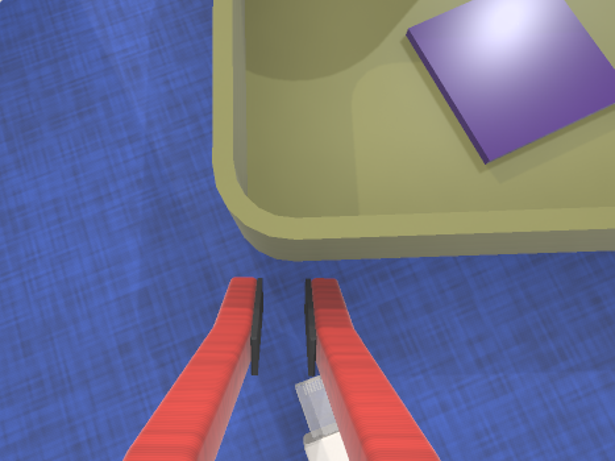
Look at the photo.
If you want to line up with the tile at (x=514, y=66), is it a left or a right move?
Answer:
right
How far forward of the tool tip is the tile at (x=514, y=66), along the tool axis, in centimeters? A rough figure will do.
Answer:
5 centimeters
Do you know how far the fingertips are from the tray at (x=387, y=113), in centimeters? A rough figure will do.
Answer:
7 centimeters
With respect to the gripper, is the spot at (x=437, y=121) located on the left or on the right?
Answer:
right
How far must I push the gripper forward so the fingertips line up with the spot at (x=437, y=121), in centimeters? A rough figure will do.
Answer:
4 centimeters
